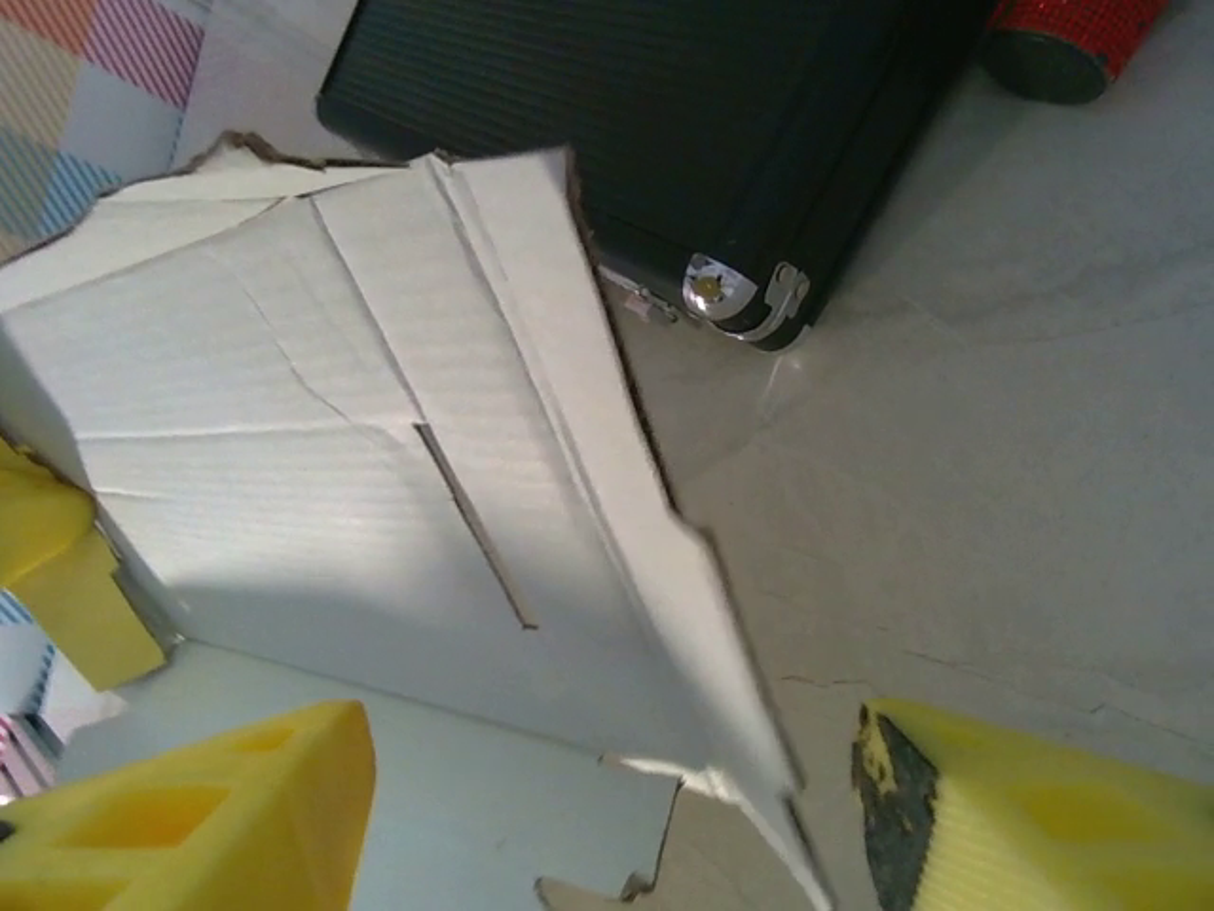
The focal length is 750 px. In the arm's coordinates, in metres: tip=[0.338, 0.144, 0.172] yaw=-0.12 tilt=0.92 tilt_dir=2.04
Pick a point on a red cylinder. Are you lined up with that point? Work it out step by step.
Red cylinder: at (1059, 52)
Where the gripper would land if it went straight down: (698, 726)
Error right in the picture: about 0.062 m
Error up in the picture: about 0.167 m
Picture right, in the arm's axes = (cos(yaw), sin(yaw)) = (cos(-0.12), sin(-0.12)) = (0.993, -0.120)
Picture up, in the arm's axes = (-sin(yaw), cos(yaw)) = (0.120, 0.993)
Move = error right * picture right + error up * picture up = 0.062 * (0.993, -0.120) + 0.167 * (0.120, 0.993) = (0.082, 0.158) m
Target = tip + move = (0.338, 0.144) + (0.082, 0.158) = (0.420, 0.302) m
Distance to move = sqrt(0.082^2 + 0.158^2) = 0.178 m
Lined up (within 0.02 m)? 0.178 >= 0.02, so no
